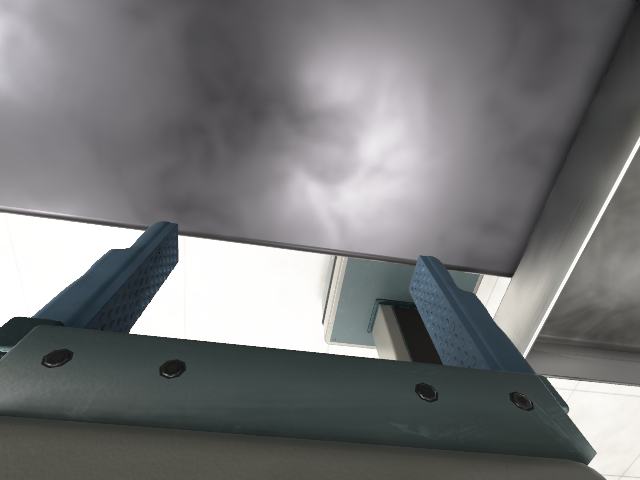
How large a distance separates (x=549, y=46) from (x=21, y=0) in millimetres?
380

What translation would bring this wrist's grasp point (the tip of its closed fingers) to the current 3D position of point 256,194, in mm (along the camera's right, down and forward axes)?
(-46, -48, 139)

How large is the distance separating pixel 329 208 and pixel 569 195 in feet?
0.652

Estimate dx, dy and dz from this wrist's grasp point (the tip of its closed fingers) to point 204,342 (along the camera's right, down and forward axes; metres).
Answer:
(-0.015, 0.013, -0.090)

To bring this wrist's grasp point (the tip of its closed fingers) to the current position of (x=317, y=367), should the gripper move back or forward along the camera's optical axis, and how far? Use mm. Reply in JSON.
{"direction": "back", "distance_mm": 91}

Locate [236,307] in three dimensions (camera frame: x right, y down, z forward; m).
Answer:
(-0.333, 0.269, 1.380)

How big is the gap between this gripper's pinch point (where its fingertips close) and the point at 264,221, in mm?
158

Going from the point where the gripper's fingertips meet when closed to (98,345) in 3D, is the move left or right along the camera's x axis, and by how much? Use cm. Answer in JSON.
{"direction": "left", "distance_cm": 3.4}

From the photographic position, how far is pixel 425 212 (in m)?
0.315

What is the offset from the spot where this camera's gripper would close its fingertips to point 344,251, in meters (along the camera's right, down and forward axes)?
(0.033, 0.002, 0.167)

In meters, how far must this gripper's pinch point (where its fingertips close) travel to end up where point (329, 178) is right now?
0.150

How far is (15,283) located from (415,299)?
1.657m

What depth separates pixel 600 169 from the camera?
259 millimetres

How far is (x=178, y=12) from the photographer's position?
0.244 metres

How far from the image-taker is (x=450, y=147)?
0.290 metres

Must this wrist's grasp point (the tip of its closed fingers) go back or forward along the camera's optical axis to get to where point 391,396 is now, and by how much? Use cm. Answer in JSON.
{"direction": "back", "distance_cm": 9.5}

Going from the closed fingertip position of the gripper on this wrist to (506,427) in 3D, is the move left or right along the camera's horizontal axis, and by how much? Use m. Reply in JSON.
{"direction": "right", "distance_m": 0.045}

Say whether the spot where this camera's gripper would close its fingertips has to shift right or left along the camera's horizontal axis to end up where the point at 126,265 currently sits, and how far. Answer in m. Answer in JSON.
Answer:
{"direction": "left", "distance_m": 0.056}

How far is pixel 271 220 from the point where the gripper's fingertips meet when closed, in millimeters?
156

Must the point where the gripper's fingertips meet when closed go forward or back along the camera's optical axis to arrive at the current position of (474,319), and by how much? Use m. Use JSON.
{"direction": "back", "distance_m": 0.043}
